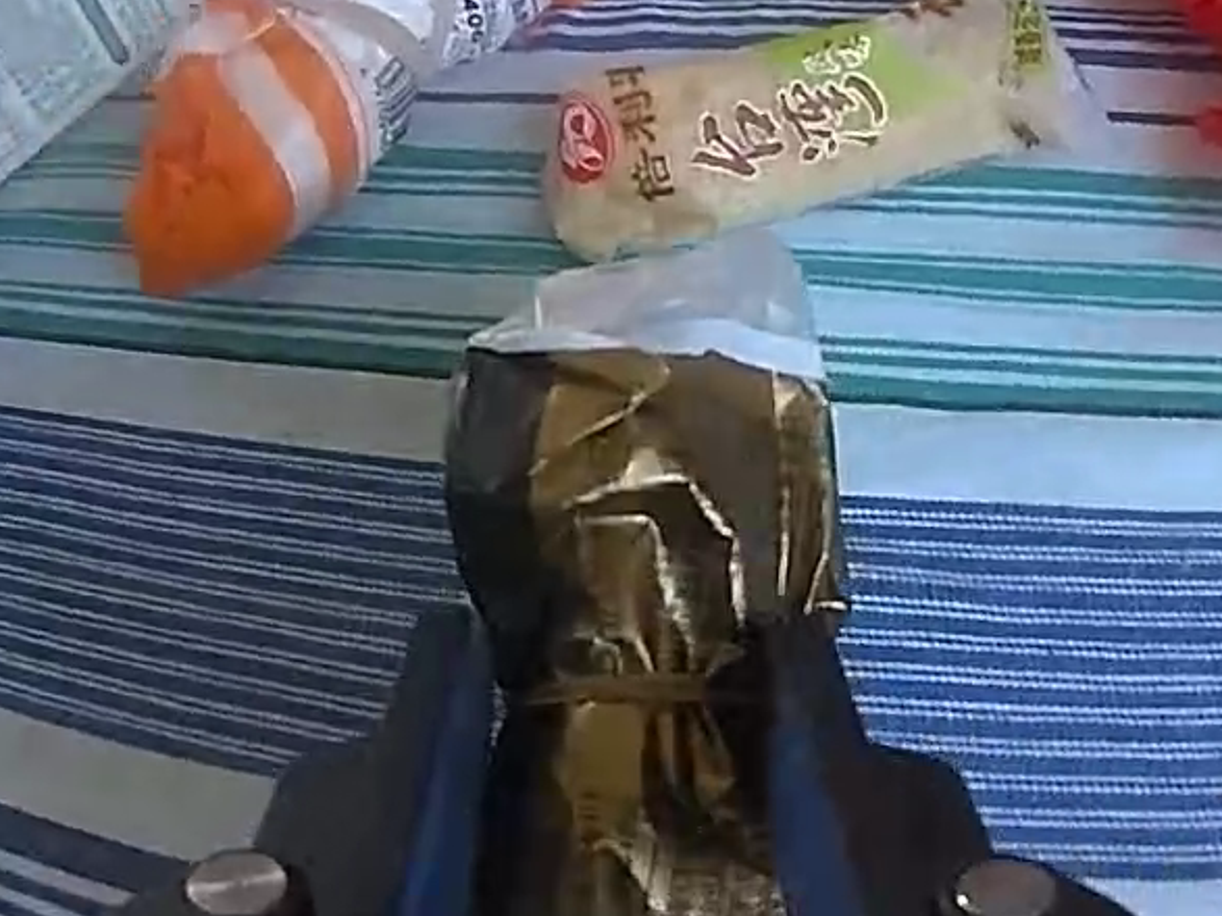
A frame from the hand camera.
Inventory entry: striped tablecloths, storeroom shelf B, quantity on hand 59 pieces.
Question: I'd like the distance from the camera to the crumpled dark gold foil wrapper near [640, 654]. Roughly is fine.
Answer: around 0.12 metres

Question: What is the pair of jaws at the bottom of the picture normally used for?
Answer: Gripping and picking up objects

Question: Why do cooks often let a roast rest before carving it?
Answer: Resting helps the meat keep more of its juices when it is cut.

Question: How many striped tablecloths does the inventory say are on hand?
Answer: The inventory lists 59 pieces on hand.

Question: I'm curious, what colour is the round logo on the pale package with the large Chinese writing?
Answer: The round logo is red.

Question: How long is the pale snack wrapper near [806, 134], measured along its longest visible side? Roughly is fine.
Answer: around 0.09 metres

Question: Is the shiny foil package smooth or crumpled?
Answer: Crumpled

